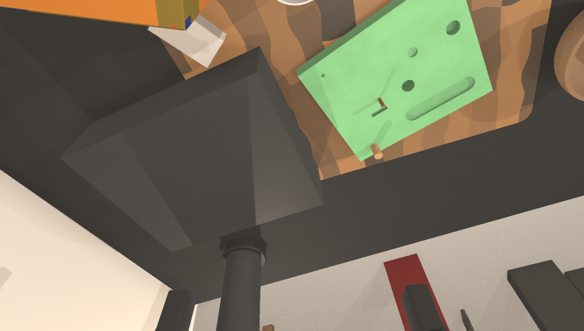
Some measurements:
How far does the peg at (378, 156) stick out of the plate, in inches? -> 0.9
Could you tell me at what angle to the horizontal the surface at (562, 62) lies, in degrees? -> 84
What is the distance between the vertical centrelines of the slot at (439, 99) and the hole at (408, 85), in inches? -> 1.9
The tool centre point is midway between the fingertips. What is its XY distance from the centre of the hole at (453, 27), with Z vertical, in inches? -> 7.4
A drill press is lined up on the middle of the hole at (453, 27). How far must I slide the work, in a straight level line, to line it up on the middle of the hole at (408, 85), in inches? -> 2.9
